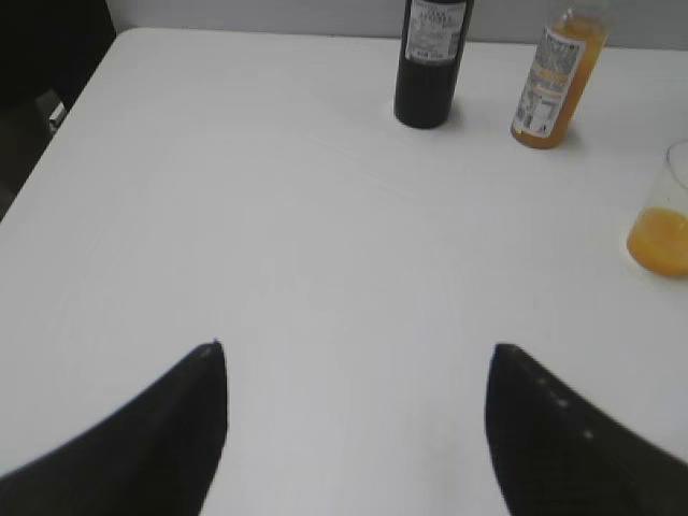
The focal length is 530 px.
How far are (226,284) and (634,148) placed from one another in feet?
1.452

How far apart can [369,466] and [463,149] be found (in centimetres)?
33.8

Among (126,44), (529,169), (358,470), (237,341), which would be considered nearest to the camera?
(358,470)

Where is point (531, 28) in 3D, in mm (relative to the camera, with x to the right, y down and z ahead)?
(235, -274, 679)

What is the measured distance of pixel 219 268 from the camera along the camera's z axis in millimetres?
435

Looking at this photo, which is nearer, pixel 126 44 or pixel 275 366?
pixel 275 366

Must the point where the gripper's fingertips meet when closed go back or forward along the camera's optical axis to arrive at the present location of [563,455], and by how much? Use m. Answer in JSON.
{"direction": "back", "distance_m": 0.038}

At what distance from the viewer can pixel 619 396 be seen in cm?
37.2

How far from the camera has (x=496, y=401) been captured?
4.41 inches

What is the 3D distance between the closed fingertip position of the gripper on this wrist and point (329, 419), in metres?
0.249

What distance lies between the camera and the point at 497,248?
460mm

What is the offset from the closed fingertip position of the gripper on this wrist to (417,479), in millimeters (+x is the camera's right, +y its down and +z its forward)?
(41, 115, 210)

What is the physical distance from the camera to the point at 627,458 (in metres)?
0.075

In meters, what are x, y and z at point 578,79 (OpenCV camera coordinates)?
(0.216, -0.153, 0.497)

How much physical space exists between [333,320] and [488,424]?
29.1 cm

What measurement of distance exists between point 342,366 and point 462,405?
0.286ft

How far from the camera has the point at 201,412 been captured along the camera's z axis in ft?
0.332

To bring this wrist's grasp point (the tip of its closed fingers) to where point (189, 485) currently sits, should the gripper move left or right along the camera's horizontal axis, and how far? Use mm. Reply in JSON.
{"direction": "left", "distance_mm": 31}

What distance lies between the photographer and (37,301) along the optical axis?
1.336 ft

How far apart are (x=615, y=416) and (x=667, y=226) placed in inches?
6.07

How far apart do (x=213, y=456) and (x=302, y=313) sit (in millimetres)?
299

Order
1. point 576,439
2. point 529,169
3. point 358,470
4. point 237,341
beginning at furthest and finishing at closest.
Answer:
point 529,169
point 237,341
point 358,470
point 576,439

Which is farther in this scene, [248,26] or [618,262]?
[248,26]

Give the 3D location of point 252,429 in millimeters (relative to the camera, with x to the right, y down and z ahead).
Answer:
(-63, 122, 347)

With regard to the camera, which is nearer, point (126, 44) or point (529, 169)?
point (529, 169)

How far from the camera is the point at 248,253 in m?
0.446

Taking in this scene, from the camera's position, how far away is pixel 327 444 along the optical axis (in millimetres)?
342
